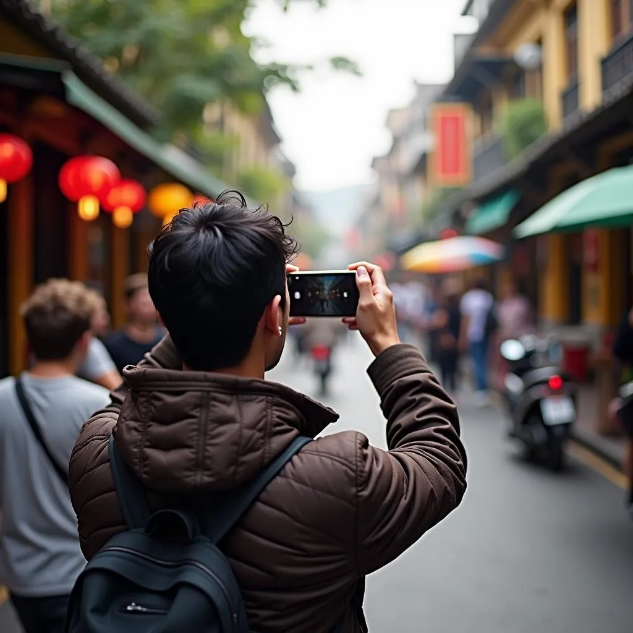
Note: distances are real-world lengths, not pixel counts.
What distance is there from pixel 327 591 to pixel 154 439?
1.33 ft

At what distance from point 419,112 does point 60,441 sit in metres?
51.9

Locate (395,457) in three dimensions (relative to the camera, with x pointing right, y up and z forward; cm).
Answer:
(15, -26, 151)

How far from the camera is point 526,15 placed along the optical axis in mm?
19344

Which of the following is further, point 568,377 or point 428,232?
point 428,232

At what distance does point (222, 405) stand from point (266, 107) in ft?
128

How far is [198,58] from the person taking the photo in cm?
1391

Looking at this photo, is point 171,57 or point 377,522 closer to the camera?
point 377,522

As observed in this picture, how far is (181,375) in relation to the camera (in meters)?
1.38

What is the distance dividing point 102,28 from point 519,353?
8767 millimetres

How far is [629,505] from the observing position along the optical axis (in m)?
5.95

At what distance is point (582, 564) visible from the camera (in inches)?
205

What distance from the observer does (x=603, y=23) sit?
14211 mm

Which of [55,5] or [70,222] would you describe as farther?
[55,5]

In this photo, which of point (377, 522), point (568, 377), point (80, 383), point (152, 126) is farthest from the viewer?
point (152, 126)

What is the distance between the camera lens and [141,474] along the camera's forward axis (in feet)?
4.50

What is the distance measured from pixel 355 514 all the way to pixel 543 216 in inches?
244

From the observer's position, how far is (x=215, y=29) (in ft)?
47.7

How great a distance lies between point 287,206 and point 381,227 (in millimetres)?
13952

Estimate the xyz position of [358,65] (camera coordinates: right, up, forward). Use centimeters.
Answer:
(75, 442, 1439)

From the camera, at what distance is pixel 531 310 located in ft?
60.0

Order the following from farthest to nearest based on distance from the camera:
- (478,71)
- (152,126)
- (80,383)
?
(478,71) → (152,126) → (80,383)

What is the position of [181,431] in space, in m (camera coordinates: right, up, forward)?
(-0.22, -0.19, 1.35)
